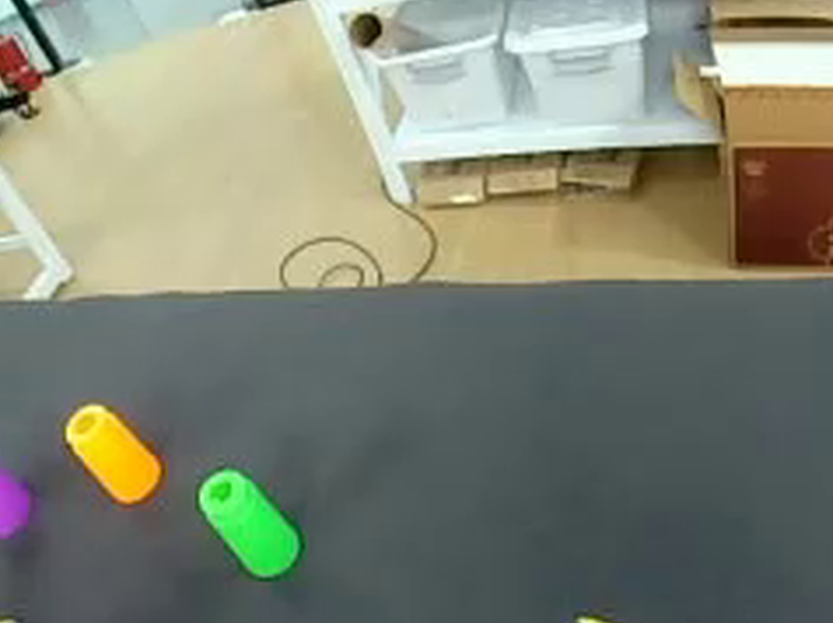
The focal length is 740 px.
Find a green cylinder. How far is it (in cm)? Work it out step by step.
Pixel: (236, 505)
Opposite edges: (213, 478), (285, 568)
Span in pixels = √((285 − 213)² + (568 − 478)²) = 115 px
Real span ≈ 5.4 cm
Distance from the camera = focal length × real span / span in pixels = 740 × 5.4 / 115 = 34.7 cm
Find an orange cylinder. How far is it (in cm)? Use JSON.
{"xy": [103, 442], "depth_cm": 39.2}
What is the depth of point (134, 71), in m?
3.590
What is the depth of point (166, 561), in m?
0.377
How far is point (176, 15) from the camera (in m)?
3.774
